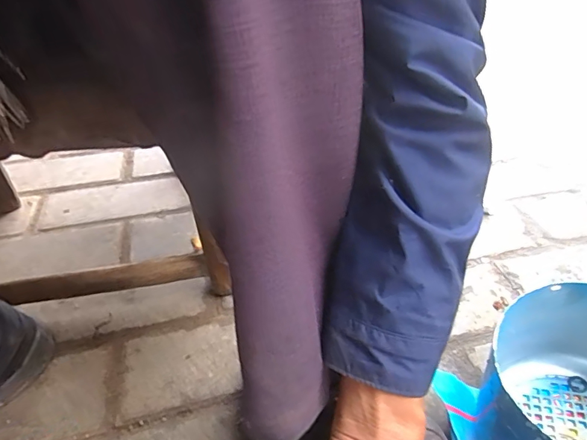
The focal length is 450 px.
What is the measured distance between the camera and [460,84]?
23.7cm

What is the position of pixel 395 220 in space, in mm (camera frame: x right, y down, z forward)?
(59, 1, 253)

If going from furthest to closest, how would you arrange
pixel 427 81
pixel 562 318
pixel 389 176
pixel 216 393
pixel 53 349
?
pixel 53 349 > pixel 216 393 > pixel 562 318 > pixel 389 176 > pixel 427 81

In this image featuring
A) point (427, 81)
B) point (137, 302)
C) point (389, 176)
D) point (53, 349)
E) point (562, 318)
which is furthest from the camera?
point (137, 302)

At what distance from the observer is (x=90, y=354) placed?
53.1 cm

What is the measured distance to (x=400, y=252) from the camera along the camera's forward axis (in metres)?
0.255

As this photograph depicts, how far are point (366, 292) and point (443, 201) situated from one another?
0.234 ft

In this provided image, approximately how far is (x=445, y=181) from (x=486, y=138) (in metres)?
0.034

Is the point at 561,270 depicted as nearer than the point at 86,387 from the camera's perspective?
No

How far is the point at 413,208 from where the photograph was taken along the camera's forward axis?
9.91 inches

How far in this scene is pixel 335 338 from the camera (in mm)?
283

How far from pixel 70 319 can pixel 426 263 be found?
49.5 centimetres

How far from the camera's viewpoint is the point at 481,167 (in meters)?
0.262

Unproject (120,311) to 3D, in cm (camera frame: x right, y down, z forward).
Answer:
(-21.2, 11.7, 58.4)

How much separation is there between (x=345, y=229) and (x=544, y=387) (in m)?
0.319

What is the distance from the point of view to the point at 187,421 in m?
0.442

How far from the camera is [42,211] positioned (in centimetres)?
80.1

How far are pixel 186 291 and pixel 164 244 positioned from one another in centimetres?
12.1

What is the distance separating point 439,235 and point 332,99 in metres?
0.096

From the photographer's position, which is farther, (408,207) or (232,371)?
(232,371)

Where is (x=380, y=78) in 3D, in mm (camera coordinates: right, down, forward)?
(47, -73, 241)

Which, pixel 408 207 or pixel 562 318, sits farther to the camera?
pixel 562 318

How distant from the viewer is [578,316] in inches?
15.86
